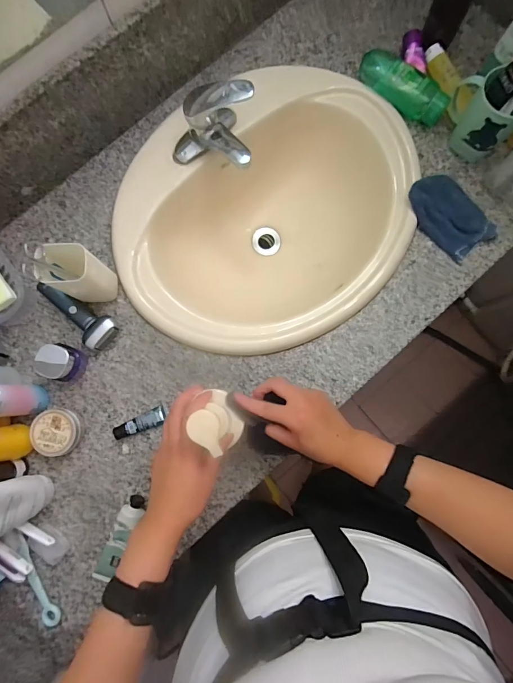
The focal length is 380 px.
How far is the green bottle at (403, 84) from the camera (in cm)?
64.5
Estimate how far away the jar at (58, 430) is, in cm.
57.1
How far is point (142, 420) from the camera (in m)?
0.565
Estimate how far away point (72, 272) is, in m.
0.520
